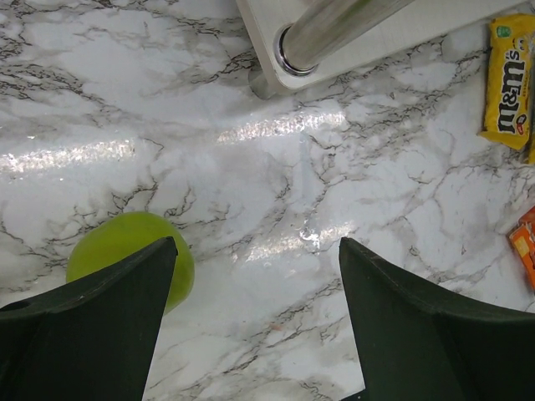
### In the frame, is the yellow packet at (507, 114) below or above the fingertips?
Above

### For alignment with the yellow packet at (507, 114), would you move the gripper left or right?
Right

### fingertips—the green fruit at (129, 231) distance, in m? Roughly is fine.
~0.08m

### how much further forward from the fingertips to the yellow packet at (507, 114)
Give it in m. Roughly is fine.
~0.20m

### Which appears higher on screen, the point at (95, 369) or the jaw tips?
The jaw tips

